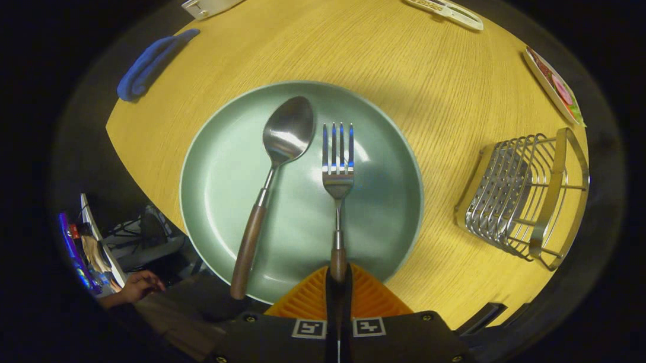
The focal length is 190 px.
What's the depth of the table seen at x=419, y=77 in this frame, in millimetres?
146 millimetres from the camera.

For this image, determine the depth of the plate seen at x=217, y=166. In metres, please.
0.17 metres from the camera.

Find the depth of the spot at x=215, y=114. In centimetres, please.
About 15 centimetres from the camera.

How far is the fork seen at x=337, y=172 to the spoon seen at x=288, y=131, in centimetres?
Best guess: 5 centimetres.

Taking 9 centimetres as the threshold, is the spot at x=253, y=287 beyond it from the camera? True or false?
true

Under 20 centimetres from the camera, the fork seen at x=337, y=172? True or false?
true

